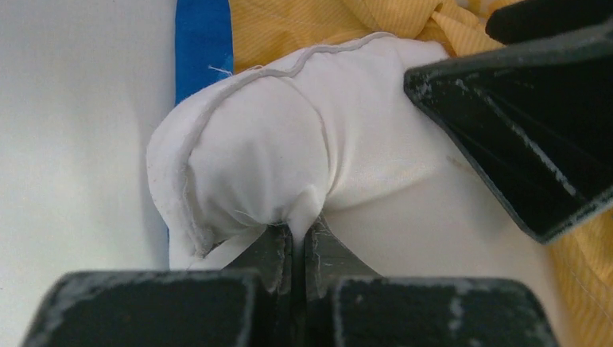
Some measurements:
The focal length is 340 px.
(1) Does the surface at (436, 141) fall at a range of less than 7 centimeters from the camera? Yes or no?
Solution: no
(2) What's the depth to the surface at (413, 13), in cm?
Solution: 15.9 centimeters
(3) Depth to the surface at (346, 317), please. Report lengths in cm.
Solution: 3.2 centimeters
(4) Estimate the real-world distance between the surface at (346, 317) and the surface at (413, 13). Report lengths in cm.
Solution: 16.1 centimeters
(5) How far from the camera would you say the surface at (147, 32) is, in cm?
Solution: 16.0 centimeters
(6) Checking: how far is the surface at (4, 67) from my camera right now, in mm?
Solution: 122 millimeters
